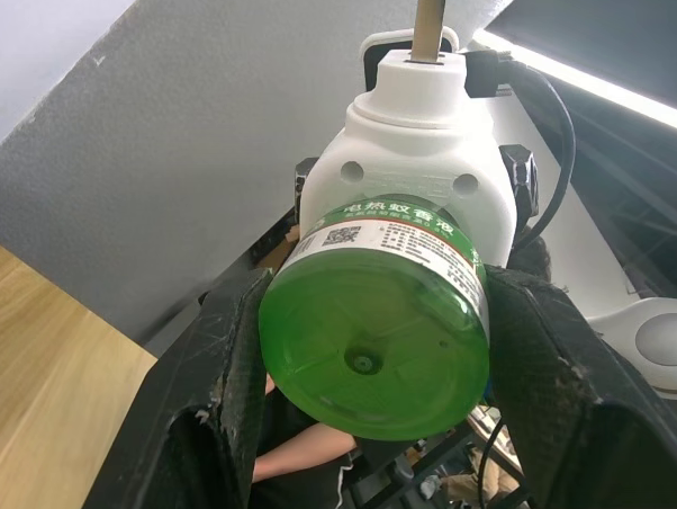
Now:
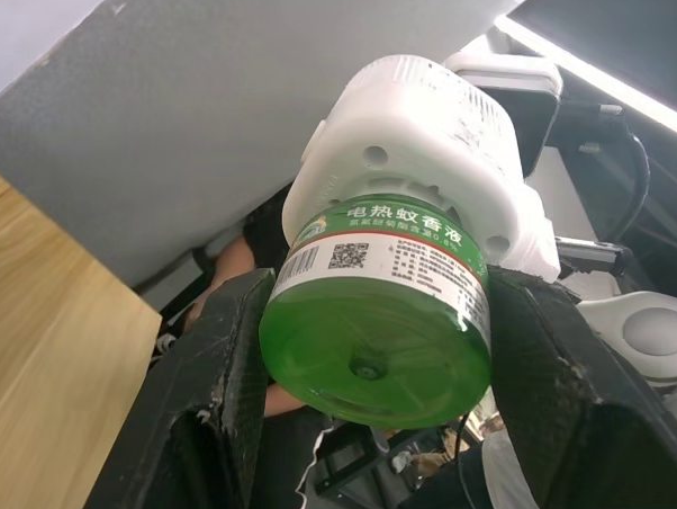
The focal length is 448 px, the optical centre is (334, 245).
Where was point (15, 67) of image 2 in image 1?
[2, 127]
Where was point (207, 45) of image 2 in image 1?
[190, 87]
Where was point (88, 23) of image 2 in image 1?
[70, 77]
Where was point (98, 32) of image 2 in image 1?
[81, 85]
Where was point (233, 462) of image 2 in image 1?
on the gripper
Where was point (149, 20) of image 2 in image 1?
[130, 69]
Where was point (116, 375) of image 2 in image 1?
[116, 429]
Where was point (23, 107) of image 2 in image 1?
[12, 165]
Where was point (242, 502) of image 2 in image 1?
on the gripper
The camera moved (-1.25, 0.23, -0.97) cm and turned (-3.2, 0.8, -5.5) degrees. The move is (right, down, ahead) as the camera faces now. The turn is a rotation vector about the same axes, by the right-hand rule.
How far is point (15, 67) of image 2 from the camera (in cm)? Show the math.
Same point in image 1: (2, 127)
Lens distortion: small
Without the rotation = (2, 127) rotated by (3.2, -0.8, 5.5) degrees = (0, 66)
Parallax in x = 0 - 15 = -15 px
Pixels from centre = 0 - 334 = -334 px
Depth = (focal length * move right - pixels from centre * move ahead) / parallax = (448 * (-1.25) - (-334) * (-0.97)) / (-15) = (-560 - 323.98) / (-15) = -883.98 / (-15) = 58.9 cm
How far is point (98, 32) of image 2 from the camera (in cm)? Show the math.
Same point in image 1: (81, 85)
Lens distortion: small
Without the rotation = (81, 85) rotated by (3.2, -0.8, 5.5) degrees = (85, 30)
Parallax in x = 85 - 98 = -13 px
Pixels from centre = 85 - 334 = -249 px
Depth = (focal length * move right - pixels from centre * move ahead) / parallax = (448 * (-1.25) - (-249) * (-0.97)) / (-13) = (-560 - 241.53) / (-13) = -801.53 / (-13) = 61.7 cm
